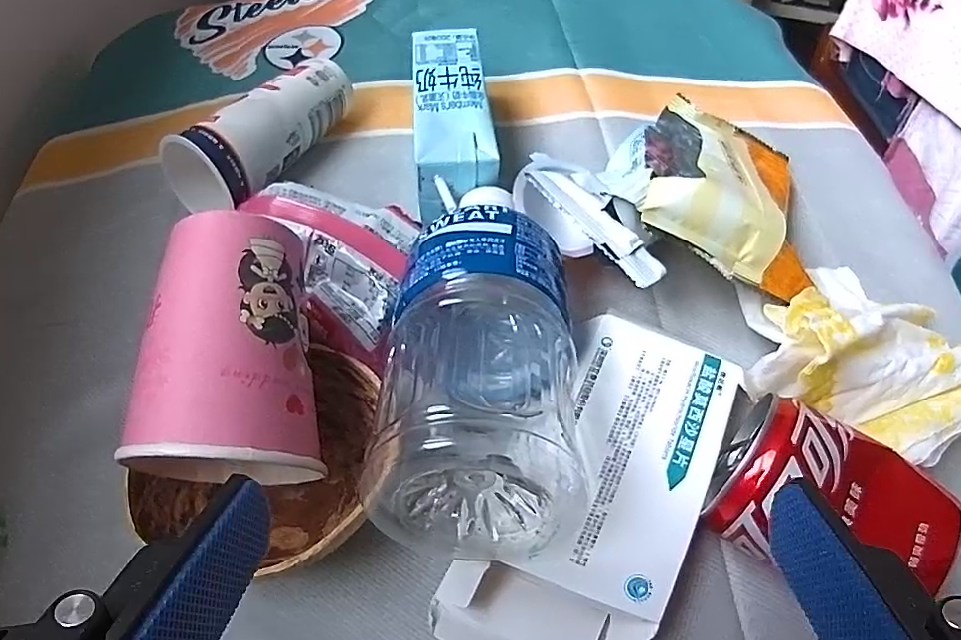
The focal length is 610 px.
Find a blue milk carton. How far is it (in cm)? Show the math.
Pixel: (452, 116)
Opposite edges: (413, 128), (493, 120)
Apparent size = sqrt((493 - 413)^2 + (128 - 120)^2) = 80 px
Actual size: about 3.8 cm
Depth = focal length * actual size / apparent size = 610 * 3.8 / 80 = 29.0 cm
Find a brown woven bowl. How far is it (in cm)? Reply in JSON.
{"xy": [294, 504], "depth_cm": 21.1}
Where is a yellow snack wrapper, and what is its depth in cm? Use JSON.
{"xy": [717, 206], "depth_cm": 23.2}
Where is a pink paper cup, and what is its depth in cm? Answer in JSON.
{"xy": [225, 355], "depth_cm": 16.8}
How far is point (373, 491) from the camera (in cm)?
17.0
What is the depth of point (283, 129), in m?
0.290
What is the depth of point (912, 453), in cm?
20.0
